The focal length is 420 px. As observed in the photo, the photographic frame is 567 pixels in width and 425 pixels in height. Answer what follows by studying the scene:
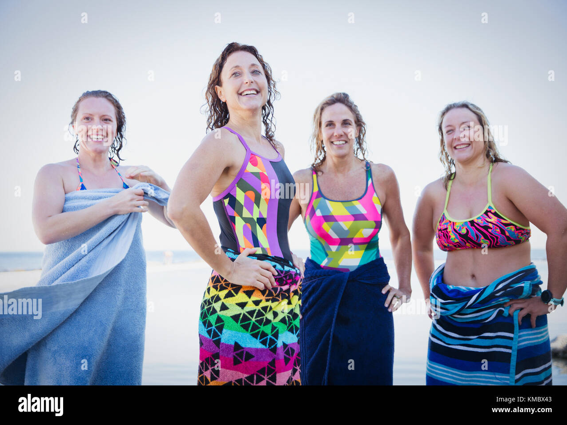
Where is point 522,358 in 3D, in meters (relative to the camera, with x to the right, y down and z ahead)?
(1.12, 0.69, 1.98)

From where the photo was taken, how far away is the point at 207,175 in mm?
1450

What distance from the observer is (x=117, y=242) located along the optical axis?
2.01 meters

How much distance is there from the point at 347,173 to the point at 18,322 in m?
1.78

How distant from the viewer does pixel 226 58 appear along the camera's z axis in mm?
1780

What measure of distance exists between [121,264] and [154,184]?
1.45 ft

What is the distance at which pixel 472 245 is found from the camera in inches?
82.6

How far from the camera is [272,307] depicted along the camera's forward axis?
151cm

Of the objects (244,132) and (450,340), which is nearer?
(244,132)

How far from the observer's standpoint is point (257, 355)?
144 cm

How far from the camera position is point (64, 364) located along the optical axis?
1832 mm

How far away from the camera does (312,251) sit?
242 centimetres

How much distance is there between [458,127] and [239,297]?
150cm

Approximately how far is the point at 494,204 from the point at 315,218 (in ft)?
2.93

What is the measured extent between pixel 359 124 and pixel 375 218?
60 centimetres

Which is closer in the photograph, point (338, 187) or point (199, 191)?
point (199, 191)

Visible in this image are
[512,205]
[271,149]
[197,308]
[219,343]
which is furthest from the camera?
[197,308]

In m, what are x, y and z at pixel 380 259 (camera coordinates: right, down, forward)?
(0.54, 0.26, 2.34)

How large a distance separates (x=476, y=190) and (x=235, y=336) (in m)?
1.46

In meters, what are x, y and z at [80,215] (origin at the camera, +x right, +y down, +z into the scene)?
(-0.92, 0.01, 1.91)

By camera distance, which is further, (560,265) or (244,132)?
(560,265)

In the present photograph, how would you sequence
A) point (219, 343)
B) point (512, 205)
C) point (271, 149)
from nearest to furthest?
1. point (219, 343)
2. point (271, 149)
3. point (512, 205)

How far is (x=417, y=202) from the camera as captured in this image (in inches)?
93.5
